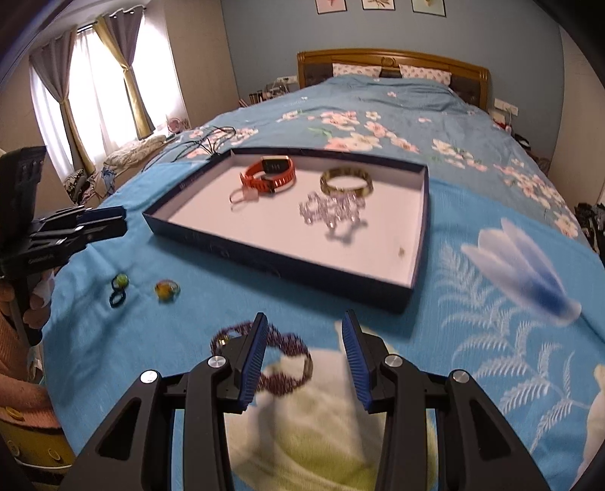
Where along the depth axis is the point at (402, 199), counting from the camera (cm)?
23.6 cm

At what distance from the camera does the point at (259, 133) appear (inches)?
24.6 in

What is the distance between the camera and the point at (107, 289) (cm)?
19.5 cm

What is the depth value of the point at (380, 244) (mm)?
193 mm

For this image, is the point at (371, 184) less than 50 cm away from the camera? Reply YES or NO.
YES

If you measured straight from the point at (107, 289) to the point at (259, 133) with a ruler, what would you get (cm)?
61.0 cm

